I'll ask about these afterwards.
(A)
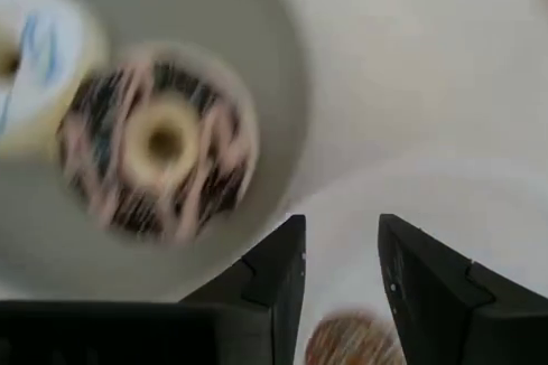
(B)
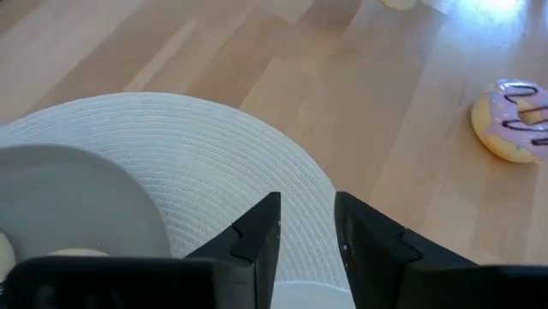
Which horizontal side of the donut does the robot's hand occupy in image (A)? right
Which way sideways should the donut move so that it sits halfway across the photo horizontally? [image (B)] left
